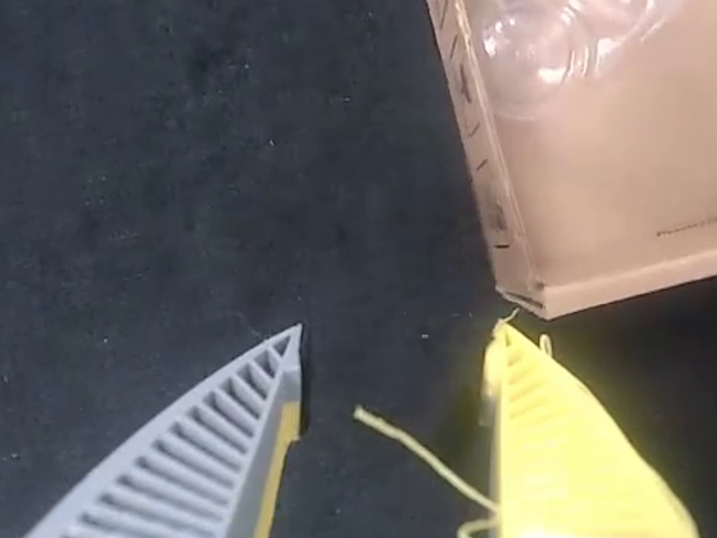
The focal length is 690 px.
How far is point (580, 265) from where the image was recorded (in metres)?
0.19

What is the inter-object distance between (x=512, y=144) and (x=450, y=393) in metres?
0.08

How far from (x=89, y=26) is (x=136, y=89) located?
2.4 cm

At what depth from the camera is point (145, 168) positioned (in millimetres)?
210

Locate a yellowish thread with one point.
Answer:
(413, 447)

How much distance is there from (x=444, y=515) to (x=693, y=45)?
0.524ft

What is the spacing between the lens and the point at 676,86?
0.675ft

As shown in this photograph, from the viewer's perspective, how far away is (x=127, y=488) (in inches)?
3.55

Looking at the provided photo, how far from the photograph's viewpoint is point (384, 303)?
0.21 m

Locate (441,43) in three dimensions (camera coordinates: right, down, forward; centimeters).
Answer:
(2.4, -6.6, 20.0)

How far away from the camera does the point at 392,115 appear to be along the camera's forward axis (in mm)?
207

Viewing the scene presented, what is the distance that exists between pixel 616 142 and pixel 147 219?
5.61 inches

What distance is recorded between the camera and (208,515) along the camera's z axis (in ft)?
0.28

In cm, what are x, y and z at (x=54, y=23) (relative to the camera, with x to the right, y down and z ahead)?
(-9.1, -7.4, 21.0)

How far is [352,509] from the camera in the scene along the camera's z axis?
8.26 inches
